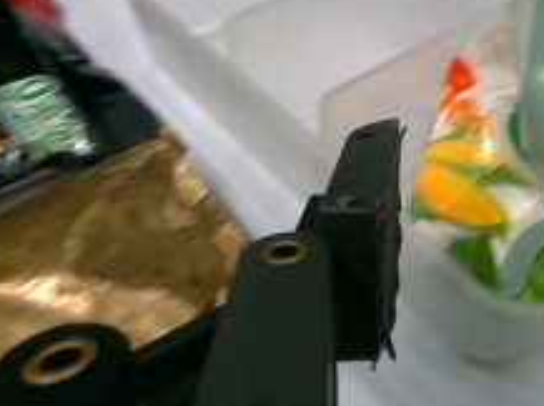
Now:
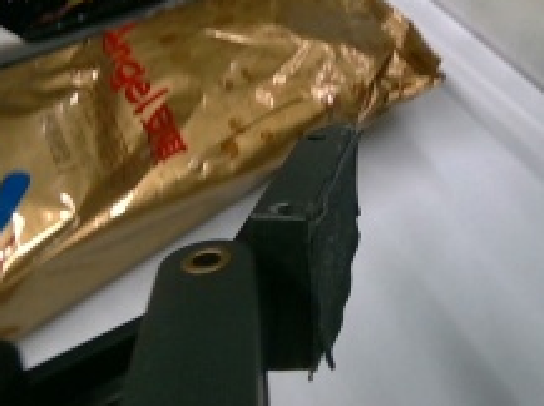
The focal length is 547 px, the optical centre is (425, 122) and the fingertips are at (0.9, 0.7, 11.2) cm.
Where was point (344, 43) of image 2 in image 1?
[159, 286]
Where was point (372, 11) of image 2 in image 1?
[200, 224]
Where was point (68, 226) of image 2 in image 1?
out of view
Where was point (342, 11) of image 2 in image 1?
[162, 230]
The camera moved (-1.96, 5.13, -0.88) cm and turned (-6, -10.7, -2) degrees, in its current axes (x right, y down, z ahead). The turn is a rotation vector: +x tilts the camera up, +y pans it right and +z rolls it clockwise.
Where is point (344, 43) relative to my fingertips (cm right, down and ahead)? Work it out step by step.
In image 1: (159, 286)
Lens distortion: small
With the camera's turn undone = (159, 286) rotated by (6, 10.7, 2) degrees = (277, 210)
Parallax in y = 210 - 43 = 167 px
Pixels from centre = 210 - 122 = 88 px
Depth = (focal length * move down - pixels from centre * move ahead) / parallax = (547 * 5.13 - 88 * (-0.88)) / 167 = (2806.11 - (-77.44)) / 167 = 2883.55 / 167 = 17.3 cm
Right of the camera = (x - centre x) * depth / focal length = (344 - 425) * 17.3 / 547 = -2.6 cm
Down from the camera = (y - centre y) * depth / focal length = (43 - 122) * 17.3 / 547 = -2.5 cm
Offset = (right, down, depth) - fingertips = (-2.6, -2.5, 17.3) - (0.9, 0.7, 11.2) = (-3.5, -3.2, 6.1) cm
Between the fingers? no
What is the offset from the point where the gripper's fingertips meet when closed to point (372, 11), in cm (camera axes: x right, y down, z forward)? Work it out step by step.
In image 1: (200, 224)
Lens distortion: small
With the camera's turn undone = (200, 224) rotated by (6, 10.7, 2) degrees = (312, 156)
Parallax in y = 156 - 11 = 145 px
Pixels from centre = 156 - 122 = 34 px
Depth = (focal length * move down - pixels from centre * move ahead) / parallax = (547 * 5.13 - 34 * (-0.88)) / 145 = (2806.11 - (-29.92)) / 145 = 2836.03 / 145 = 19.6 cm
Right of the camera = (x - centre x) * depth / focal length = (372 - 425) * 19.6 / 547 = -1.9 cm
Down from the camera = (y - centre y) * depth / focal length = (11 - 122) * 19.6 / 547 = -4.0 cm
Offset = (right, down, depth) - fingertips = (-1.9, -4.0, 19.6) - (0.9, 0.7, 11.2) = (-2.8, -4.7, 8.4) cm
Between the fingers? no
